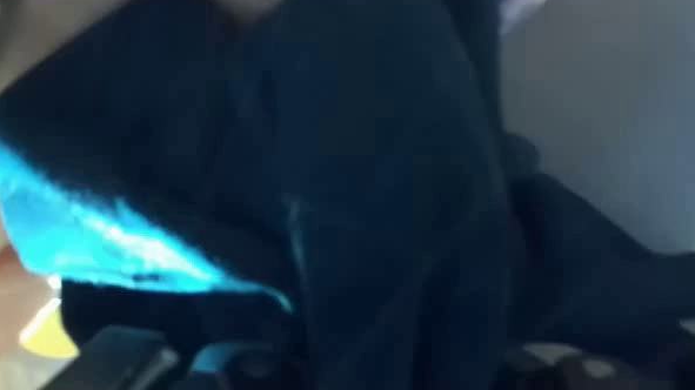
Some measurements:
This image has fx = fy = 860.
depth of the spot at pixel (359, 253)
Depth: 13.5 centimeters.
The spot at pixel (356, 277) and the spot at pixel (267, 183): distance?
Looks like 2.2 centimeters.
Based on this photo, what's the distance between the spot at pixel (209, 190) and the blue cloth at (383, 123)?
Around 3.1 centimeters, point to point.
